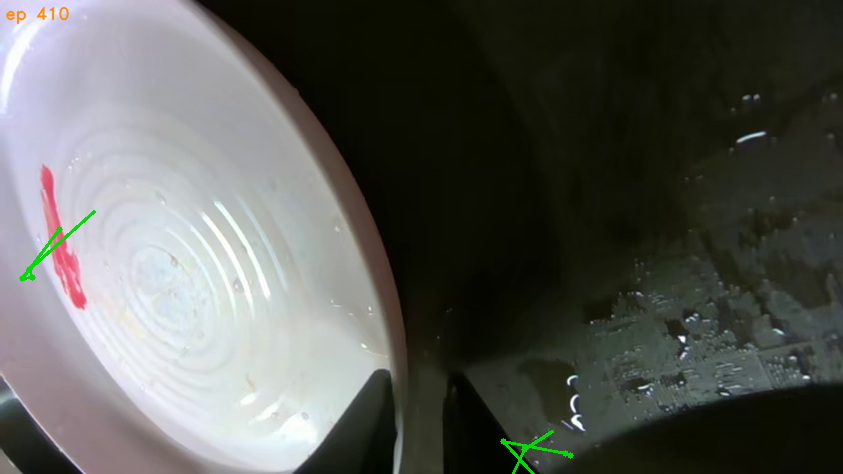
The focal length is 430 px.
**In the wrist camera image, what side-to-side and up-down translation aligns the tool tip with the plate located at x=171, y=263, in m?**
0.076 meters left, 0.008 meters up

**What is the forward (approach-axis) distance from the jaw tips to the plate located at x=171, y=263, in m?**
approximately 0.044 meters

